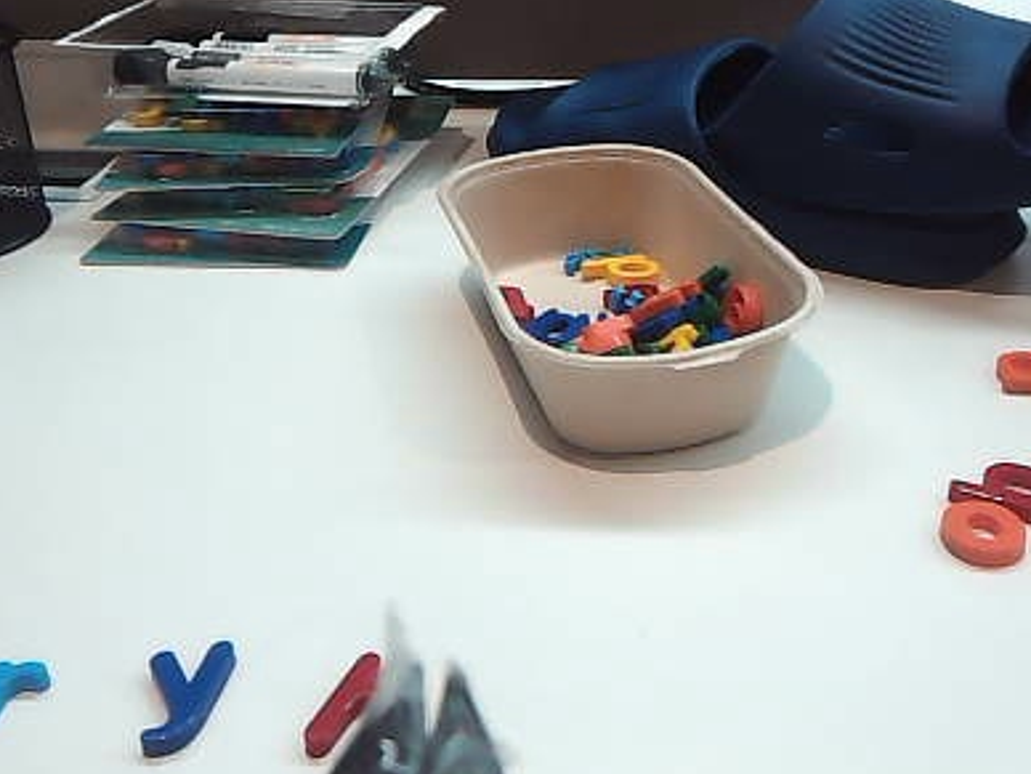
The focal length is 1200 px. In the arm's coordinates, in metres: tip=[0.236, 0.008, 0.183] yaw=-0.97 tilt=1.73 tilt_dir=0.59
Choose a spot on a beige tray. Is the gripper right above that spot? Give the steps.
Beige tray: at (647, 397)
Where the gripper would land: below the picture
Offset right in the picture: about 0.033 m
Offset up in the picture: about 0.265 m
Picture right, in the arm's axes = (cos(yaw), sin(yaw)) = (cos(-0.97), sin(-0.97)) = (0.565, -0.825)
Picture up, in the arm's axes = (-sin(yaw), cos(yaw)) = (0.825, 0.565)
Move = offset right * picture right + offset up * picture up = 0.033 * (0.565, -0.825) + 0.265 * (0.825, 0.565) = (0.237, 0.122) m
New position = tip + move = (0.236, 0.008) + (0.237, 0.122) = (0.473, 0.130) m
Distance to move = sqrt(0.237^2 + 0.122^2) = 0.267 m
Lined up (within 0.02 m)? 0.267 >= 0.02, so no
